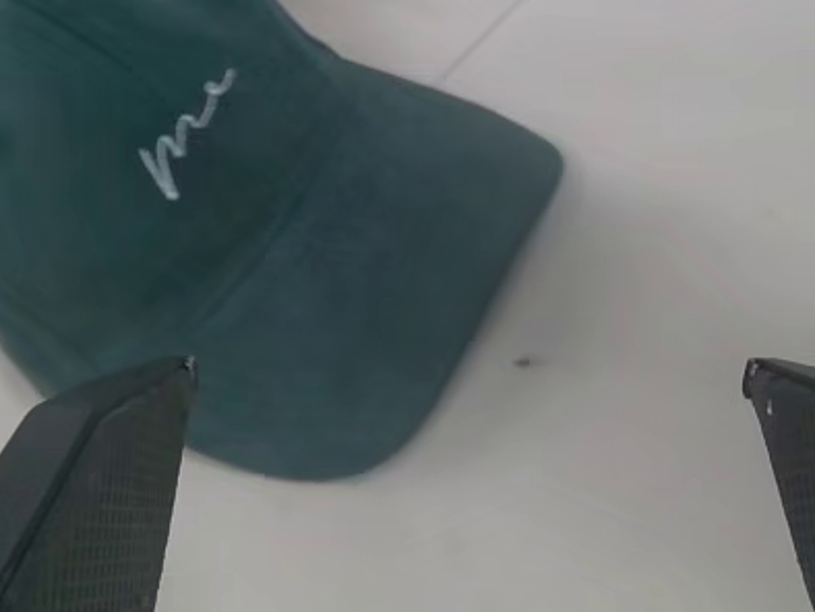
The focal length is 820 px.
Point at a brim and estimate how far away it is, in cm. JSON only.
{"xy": [329, 354], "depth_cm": 25.0}
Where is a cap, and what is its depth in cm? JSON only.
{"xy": [164, 174], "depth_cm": 24.2}
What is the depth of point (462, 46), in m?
0.34
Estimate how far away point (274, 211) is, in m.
0.26
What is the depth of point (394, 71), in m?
0.35
